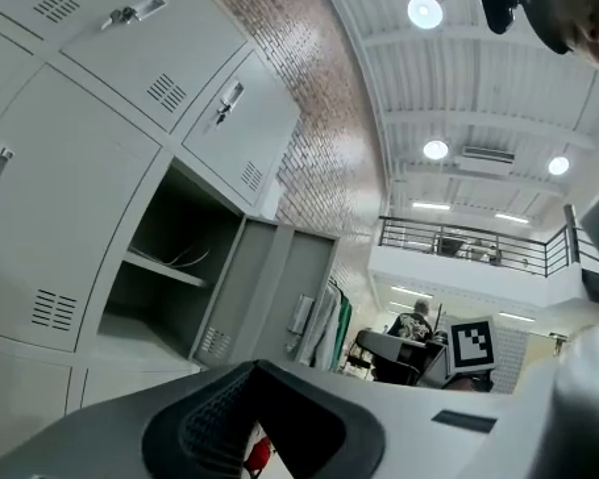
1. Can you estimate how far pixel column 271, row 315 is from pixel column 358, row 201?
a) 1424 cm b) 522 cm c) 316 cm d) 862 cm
c
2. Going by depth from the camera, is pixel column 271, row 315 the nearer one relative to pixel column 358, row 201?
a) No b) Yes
b
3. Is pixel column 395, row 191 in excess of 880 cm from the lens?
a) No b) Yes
a
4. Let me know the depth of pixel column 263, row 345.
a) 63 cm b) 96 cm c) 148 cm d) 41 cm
d
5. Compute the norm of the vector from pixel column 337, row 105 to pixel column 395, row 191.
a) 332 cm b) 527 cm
b
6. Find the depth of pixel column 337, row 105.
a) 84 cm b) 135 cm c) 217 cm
c
